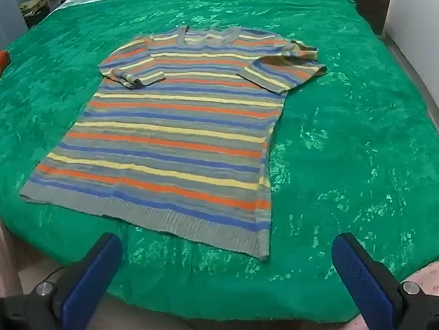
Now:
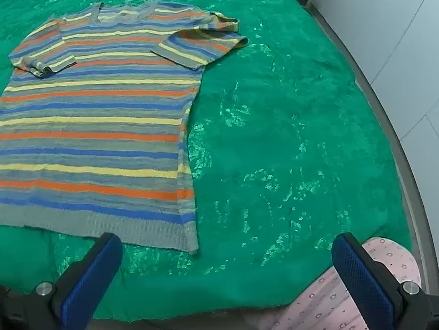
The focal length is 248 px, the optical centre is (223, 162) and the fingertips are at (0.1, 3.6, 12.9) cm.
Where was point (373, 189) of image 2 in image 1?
[437, 215]
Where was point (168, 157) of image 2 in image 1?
[250, 171]
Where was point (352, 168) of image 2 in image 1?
[419, 194]
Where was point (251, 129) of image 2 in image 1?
[328, 153]
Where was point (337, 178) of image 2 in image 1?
[403, 203]
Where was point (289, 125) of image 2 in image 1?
[363, 151]
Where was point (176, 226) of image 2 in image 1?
[250, 233]
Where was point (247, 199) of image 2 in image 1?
[319, 216]
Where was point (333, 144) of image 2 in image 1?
[403, 171]
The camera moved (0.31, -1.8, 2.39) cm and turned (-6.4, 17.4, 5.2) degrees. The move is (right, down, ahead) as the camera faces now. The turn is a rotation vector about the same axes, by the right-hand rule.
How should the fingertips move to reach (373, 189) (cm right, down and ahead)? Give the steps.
In image 1: (437, 215)
Lens distortion: too large to triangulate
Estimated depth ~ 29.8 cm
Right of the camera ~ 20.8 cm
Down from the camera ~ 3.7 cm
Offset = (right, down, depth) - fingertips = (20.8, 3.7, 29.8) - (0.1, 3.6, 12.9) = (20.7, 0.1, 16.9) cm
Between the fingers? no
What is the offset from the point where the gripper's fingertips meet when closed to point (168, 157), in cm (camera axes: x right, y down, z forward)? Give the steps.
In image 1: (250, 171)
Lens distortion: small
Without the rotation = (250, 171) rotated by (6.4, -17.4, -5.2) degrees = (173, 144)
Parallax in y = 144 - 157 = -13 px
Pixels from centre = 144 - 162 = -18 px
Depth = (focal length * move down - pixels from centre * move ahead) / parallax = (248 * (-1.8) - (-18) * 2.39) / (-13) = (-446.4 - (-43.02)) / (-13) = -403.38 / (-13) = 31.0 cm
Right of the camera ~ -7.1 cm
Down from the camera ~ -0.6 cm
Offset = (right, down, depth) - fingertips = (-7.1, -0.6, 31.0) - (0.1, 3.6, 12.9) = (-7.2, -4.2, 18.1) cm
Between the fingers? no
